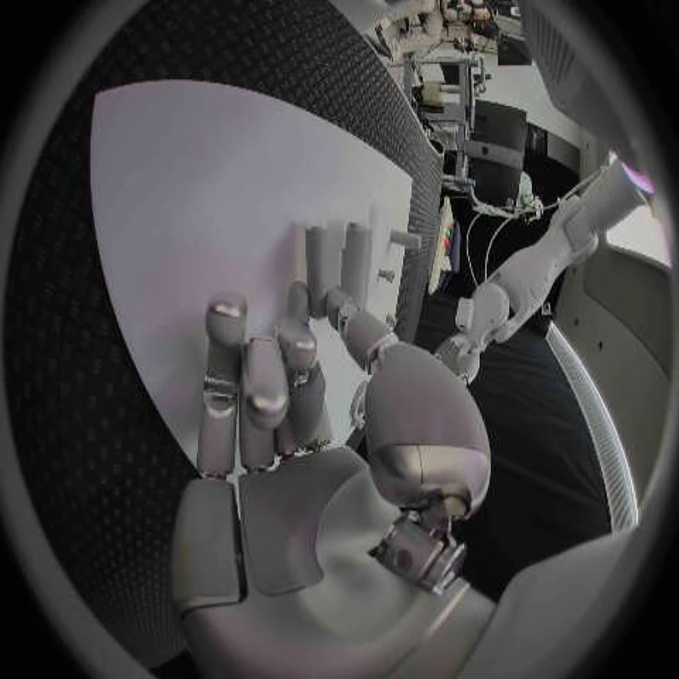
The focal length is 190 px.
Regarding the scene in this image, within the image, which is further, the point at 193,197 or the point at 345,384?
the point at 345,384

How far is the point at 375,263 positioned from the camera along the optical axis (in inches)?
8.98

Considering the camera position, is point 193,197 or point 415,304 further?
point 415,304

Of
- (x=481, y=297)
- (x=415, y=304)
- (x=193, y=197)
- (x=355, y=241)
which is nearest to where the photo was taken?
(x=193, y=197)

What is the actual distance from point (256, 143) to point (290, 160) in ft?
0.085

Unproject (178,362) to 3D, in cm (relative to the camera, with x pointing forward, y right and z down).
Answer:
(8.2, -8.4, 1.0)

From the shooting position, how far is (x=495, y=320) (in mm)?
301

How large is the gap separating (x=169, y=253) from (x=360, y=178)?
0.553ft

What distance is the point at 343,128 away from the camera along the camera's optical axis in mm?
124

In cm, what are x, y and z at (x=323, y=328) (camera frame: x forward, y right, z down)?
(18.4, -1.1, -0.8)

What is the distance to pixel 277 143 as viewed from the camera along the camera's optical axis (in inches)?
3.52

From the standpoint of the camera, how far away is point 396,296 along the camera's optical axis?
354mm

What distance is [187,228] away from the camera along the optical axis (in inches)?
2.70

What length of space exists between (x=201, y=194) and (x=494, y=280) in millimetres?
505

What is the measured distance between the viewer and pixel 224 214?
0.081 m

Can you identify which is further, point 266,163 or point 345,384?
point 345,384

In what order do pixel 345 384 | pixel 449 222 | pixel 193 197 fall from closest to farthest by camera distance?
pixel 193 197 → pixel 345 384 → pixel 449 222

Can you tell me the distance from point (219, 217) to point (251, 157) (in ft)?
0.107

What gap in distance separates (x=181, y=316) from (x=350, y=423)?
31.1 centimetres

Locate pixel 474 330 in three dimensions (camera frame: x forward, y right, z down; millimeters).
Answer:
(341, 298, -14)

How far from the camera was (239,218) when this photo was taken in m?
0.089

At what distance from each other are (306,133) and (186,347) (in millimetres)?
133

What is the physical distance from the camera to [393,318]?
31.3cm
